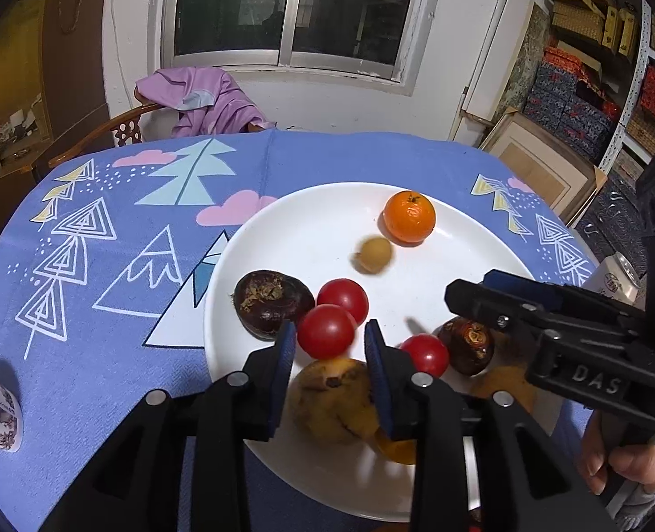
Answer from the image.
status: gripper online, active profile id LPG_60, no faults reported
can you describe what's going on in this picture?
a black gripper is reaching over a table where a plate holds a mix of small round produce, some red, some orange and some dark brown. the table has a patterned cloth on it, and there's a chair, a window and some cluttered shelves in the background.
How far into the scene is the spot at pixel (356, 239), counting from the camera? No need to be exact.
Estimated at 23 cm.
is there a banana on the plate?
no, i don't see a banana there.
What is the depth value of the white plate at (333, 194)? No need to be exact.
Somewhere near 23 cm.
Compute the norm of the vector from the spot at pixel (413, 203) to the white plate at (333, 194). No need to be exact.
It's about 7 cm.
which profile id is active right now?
LPG_60
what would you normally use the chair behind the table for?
it's for sitting on.
